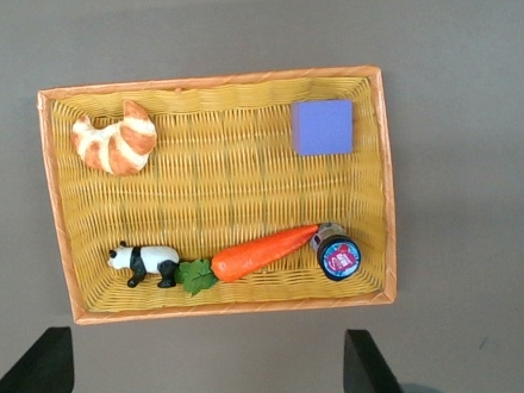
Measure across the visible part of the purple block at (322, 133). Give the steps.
Physical size ≈ 5.9 cm
Opposite edges: (321, 101), (323, 154)
Size in the image = √((323 − 321)² + (154 − 101)²) = 53 px
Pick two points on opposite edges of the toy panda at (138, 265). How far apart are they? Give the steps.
Physical size ≈ 8.9 cm
Opposite edges: (107, 262), (176, 270)
Size in the image = √((176 − 107)² + (270 − 262)²) = 69 px
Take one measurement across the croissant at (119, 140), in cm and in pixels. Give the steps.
Physical size ≈ 9.7 cm
Opposite edges: (79, 154), (155, 129)
Size in the image = √((155 − 79)² + (154 − 129)²) = 80 px
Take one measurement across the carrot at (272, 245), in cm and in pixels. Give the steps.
Physical size ≈ 14.5 cm
Opposite edges: (213, 272), (317, 225)
Size in the image = √((317 − 213)² + (272 − 225)²) = 114 px
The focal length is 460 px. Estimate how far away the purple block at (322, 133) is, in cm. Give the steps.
Distance = focal length × physical size / size in the image = 460 × 5.9 / 53 = 51.2 cm
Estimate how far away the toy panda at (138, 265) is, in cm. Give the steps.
Distance = focal length × physical size / size in the image = 460 × 8.9 / 69 = 59.3 cm
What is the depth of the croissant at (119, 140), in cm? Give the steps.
Distance = focal length × physical size / size in the image = 460 × 9.7 / 80 = 55.8 cm
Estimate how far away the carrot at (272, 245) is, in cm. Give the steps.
Distance = focal length × physical size / size in the image = 460 × 14.5 / 114 = 58.5 cm
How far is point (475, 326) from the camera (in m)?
0.63
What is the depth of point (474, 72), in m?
0.58
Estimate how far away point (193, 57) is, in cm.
58.1
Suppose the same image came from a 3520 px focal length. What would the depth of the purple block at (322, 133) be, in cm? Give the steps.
Distance = focal length × physical size / size in the image = 3520 × 5.9 / 53 = 391.8 cm
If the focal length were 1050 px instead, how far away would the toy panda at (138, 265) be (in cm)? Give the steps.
Distance = focal length × physical size / size in the image = 1050 × 8.9 / 69 = 135.4 cm
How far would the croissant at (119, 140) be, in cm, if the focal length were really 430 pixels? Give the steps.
Distance = focal length × physical size / size in the image = 430 × 9.7 / 80 = 52.1 cm
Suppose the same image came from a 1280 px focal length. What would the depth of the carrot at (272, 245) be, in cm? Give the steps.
Distance = focal length × physical size / size in the image = 1280 × 14.5 / 114 = 162.8 cm
